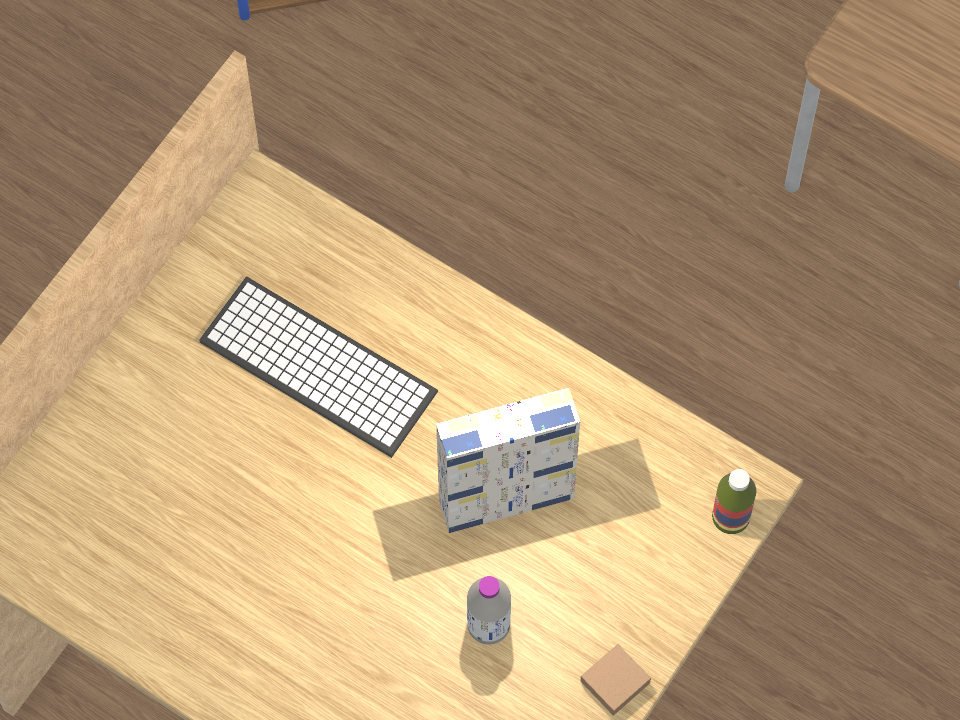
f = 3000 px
From the camera, how far is the keyboard at pixel (318, 366)? A rough figure will do.
464 cm.
Can you tell if the box at pixel (507, 460) is more than 200 cm away from the camera?
Yep.
What's the z-distance of point (501, 437) from the camera? A rough figure will do.
427 cm.
I'd like the distance from the camera to the bottle at pixel (488, 610). A rough figure will do.
435 cm.
how far apart the box at pixel (507, 460) and the bottle at pixel (488, 610)
A rough figure will do.
22 cm.
